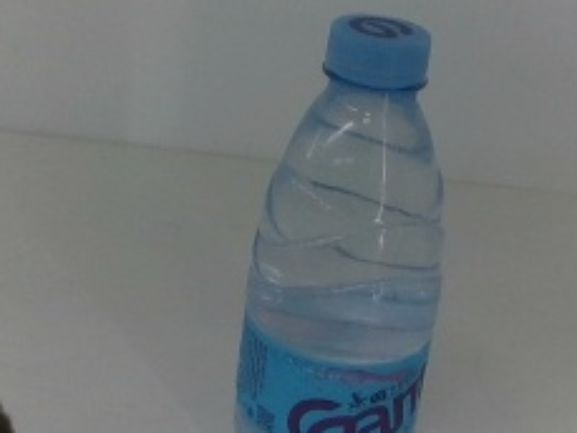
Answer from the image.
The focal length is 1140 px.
Query: I'm trying to figure out if the surface at (x=482, y=124) or the surface at (x=535, y=401) is closer to the camera. Which?
Result: the surface at (x=535, y=401)
Query: I'm trying to figure out if the surface at (x=127, y=169) or the surface at (x=303, y=157) is closer to the camera. Which?
Result: the surface at (x=303, y=157)
Query: I'm trying to figure out if the surface at (x=479, y=187) or the surface at (x=172, y=255) is closer to the camera. Which?
Result: the surface at (x=172, y=255)
